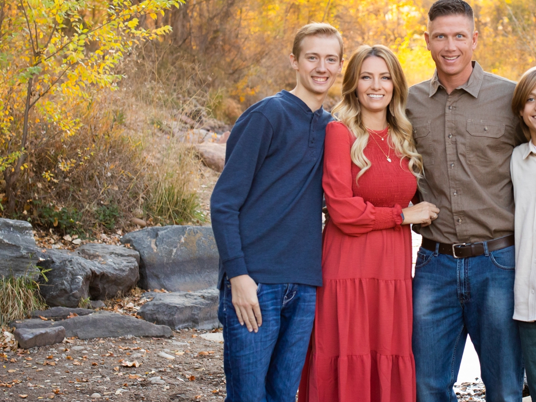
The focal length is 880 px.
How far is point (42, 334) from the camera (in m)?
6.06
